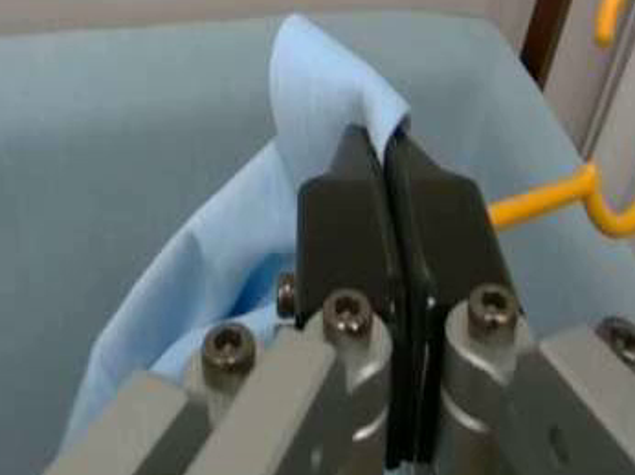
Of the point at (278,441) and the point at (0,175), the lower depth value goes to the point at (278,441).
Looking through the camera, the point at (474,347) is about 94 millimetres away.
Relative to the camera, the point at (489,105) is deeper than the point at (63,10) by 166 millimetres.
